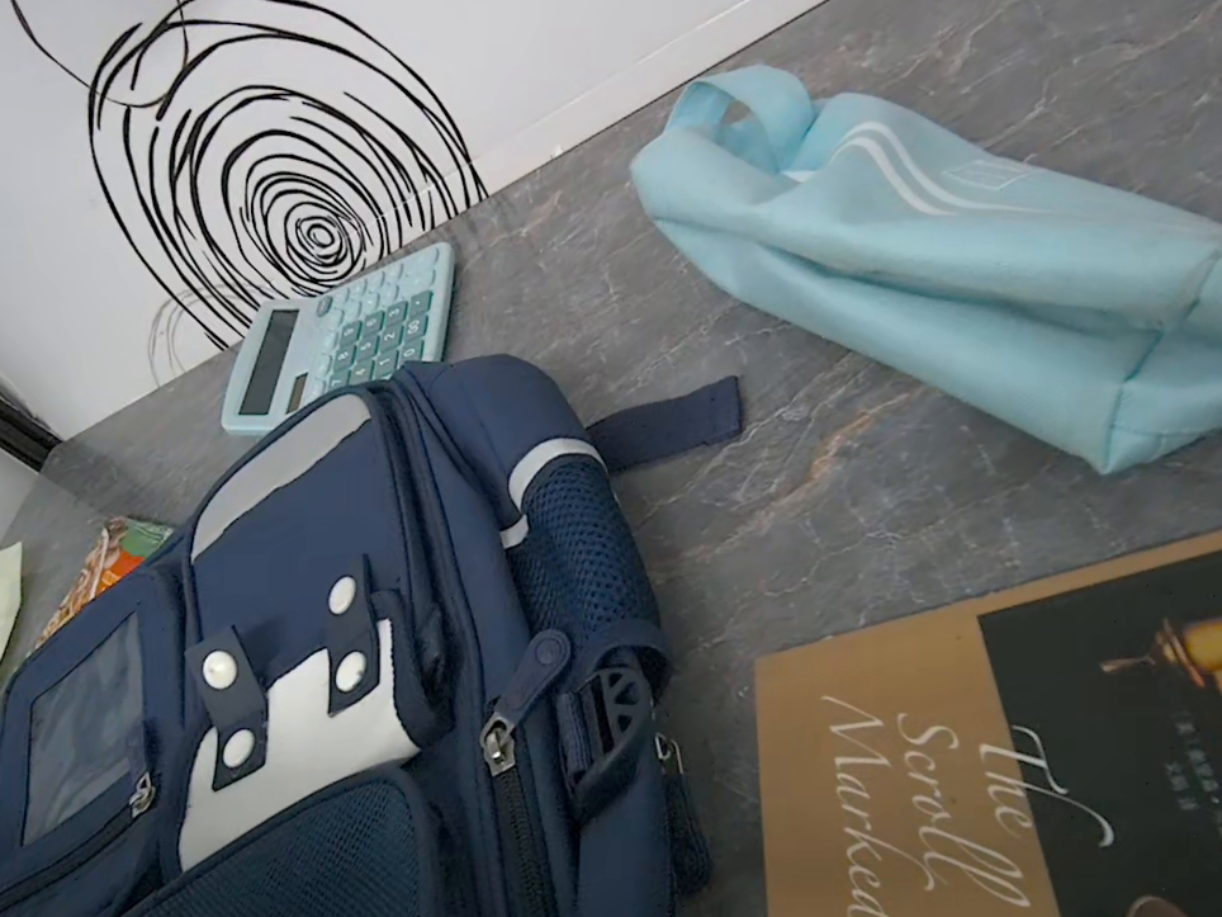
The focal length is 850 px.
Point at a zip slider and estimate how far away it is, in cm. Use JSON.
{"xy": [544, 657], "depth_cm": 26.2}
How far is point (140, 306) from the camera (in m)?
0.763
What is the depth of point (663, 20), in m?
0.519
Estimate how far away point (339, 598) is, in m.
0.327
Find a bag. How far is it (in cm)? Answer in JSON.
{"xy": [1060, 298], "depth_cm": 21.7}
